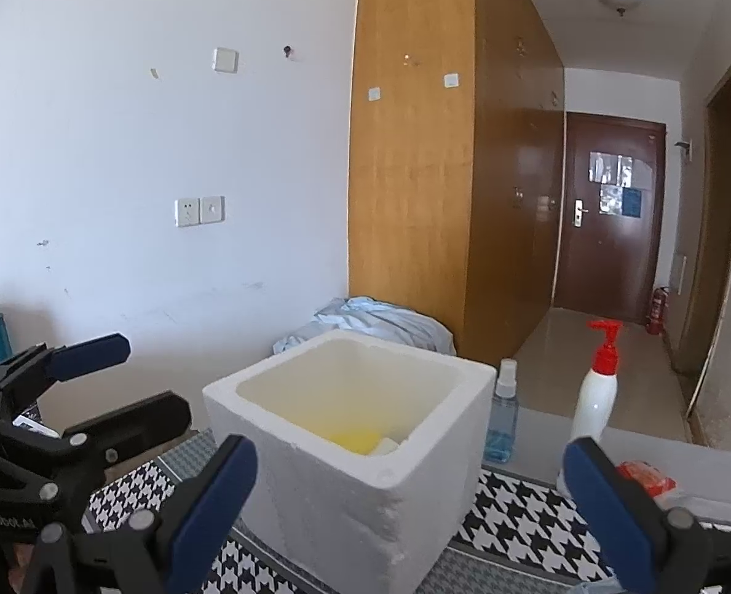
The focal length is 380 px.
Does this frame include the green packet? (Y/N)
N

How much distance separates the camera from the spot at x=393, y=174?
Depth: 5 ft.

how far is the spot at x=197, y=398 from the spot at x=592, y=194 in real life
Around 12 ft, point to point.

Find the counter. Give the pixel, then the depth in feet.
x=507, y=540, 1 ft

